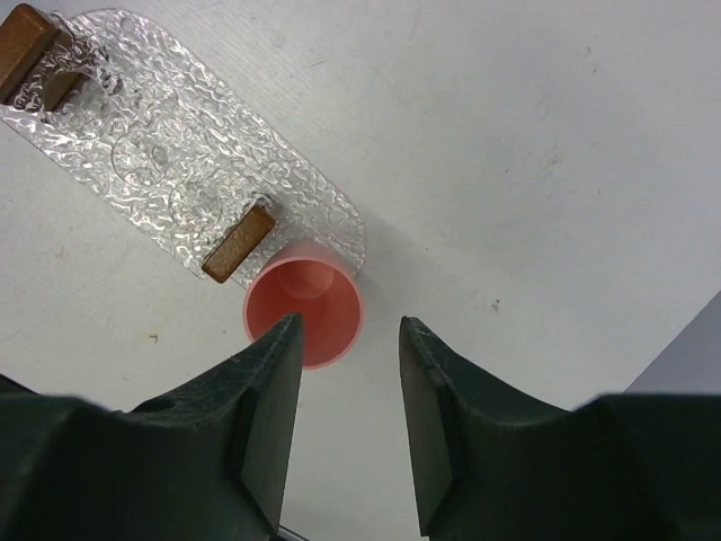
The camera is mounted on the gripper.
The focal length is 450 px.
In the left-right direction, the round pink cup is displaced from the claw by 42 millimeters left.
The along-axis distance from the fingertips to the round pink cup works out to 161 millimeters.
